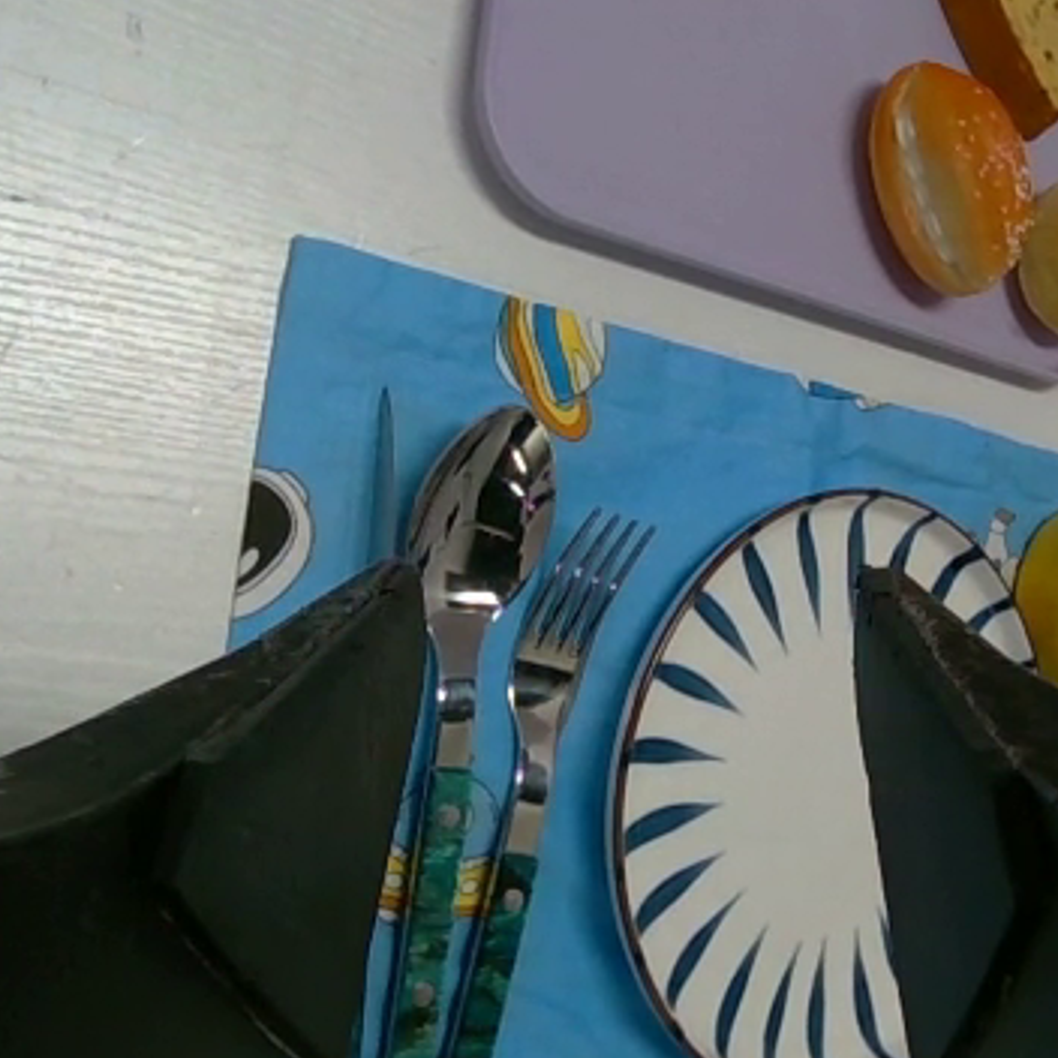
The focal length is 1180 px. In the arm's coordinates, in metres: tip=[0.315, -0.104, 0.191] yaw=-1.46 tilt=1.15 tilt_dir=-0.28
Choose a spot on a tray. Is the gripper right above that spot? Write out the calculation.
Tray: at (641, 58)
Where the gripper would land: (190, 597)
Gap right in the image ≈ 0.126 m
Gap up in the image ≈ 0.170 m
Image right, in the arm's axes = (cos(yaw), sin(yaw)) = (cos(-1.46), sin(-1.46)) = (0.111, -0.994)
Image up, in the arm's axes = (-sin(yaw), cos(yaw)) = (0.994, 0.111)
Move = gap right × image right + gap up × image up = 0.126 × (0.111, -0.994) + 0.170 × (0.994, 0.111) = (0.183, -0.106) m
New position = tip + move = (0.315, -0.104) + (0.183, -0.106) = (0.498, -0.210) m
Length of the move = √(0.183² + (-0.106)²) = 0.211 m
Lined up (within 0.02 m)? 0.211 ≥ 0.02, so no
